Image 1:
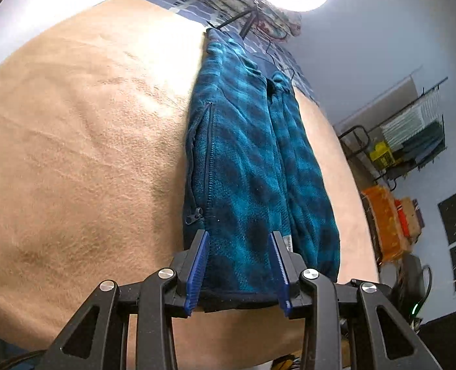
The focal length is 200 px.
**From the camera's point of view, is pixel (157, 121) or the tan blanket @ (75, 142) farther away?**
Pixel (157, 121).

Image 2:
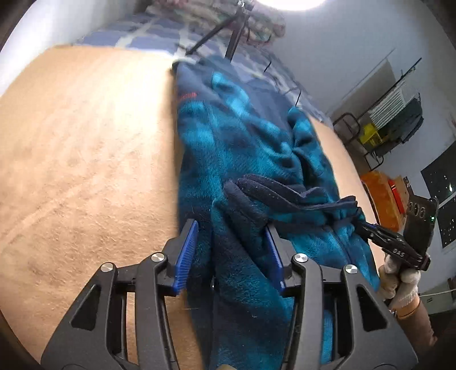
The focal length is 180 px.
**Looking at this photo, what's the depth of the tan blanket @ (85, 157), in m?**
Around 0.114 m.

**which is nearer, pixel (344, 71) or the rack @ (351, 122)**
Pixel (344, 71).

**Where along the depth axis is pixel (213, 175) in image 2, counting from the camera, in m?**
Around 0.128 m.

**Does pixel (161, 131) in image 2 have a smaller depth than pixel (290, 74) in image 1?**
Yes.

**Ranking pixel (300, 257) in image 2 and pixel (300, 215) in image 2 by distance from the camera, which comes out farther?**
Pixel (300, 215) in image 2.

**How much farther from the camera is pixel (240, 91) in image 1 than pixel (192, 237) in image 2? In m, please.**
0.225 m.

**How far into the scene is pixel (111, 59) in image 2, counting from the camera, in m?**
Around 0.182 m.

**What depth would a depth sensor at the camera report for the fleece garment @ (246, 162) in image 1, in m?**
Around 0.239 m.

